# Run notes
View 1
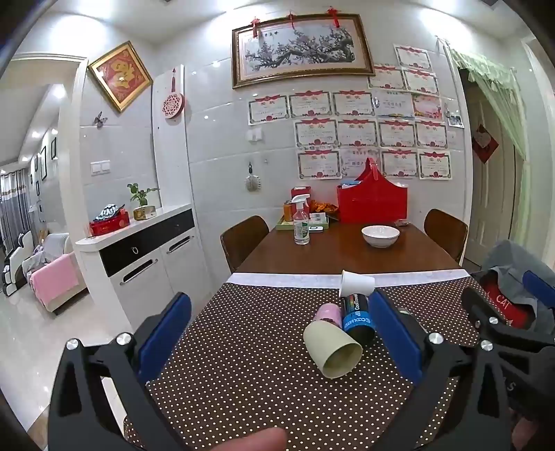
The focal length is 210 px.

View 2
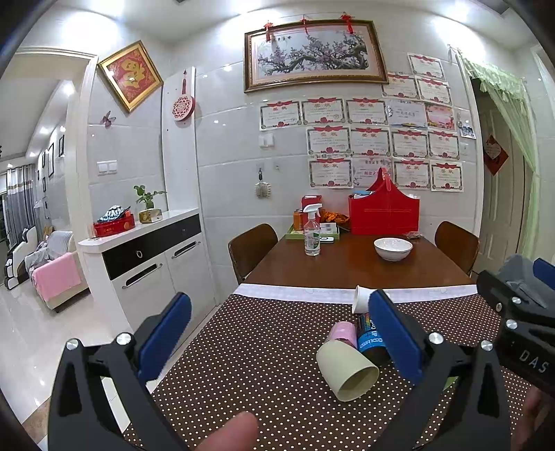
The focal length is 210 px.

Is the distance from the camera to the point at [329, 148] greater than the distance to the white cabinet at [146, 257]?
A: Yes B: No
A
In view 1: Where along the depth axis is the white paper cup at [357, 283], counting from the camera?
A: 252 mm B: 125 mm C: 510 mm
C
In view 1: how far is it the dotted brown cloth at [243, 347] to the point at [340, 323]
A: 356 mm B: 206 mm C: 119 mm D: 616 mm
B
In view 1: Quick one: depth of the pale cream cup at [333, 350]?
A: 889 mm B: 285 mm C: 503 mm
B
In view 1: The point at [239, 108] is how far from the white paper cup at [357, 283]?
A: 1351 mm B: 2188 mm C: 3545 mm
A
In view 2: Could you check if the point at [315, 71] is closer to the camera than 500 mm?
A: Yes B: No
B
